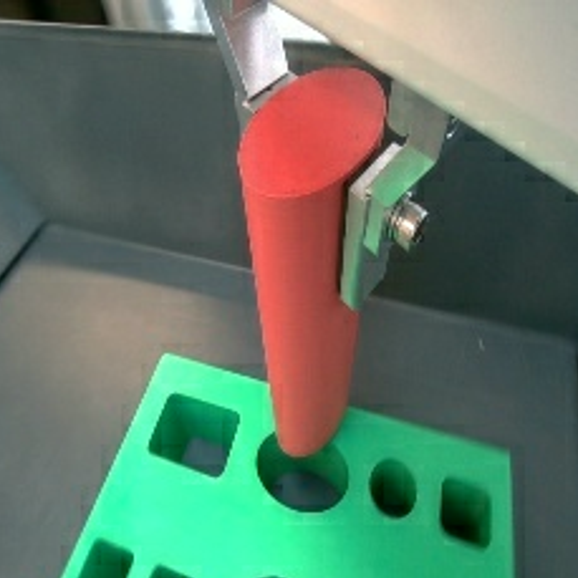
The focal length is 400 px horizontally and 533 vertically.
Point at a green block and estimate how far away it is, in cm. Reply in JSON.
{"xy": [410, 536], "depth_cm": 21.2}
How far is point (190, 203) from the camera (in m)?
0.37
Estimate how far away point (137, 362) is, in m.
0.34
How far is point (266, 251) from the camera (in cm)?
12.2
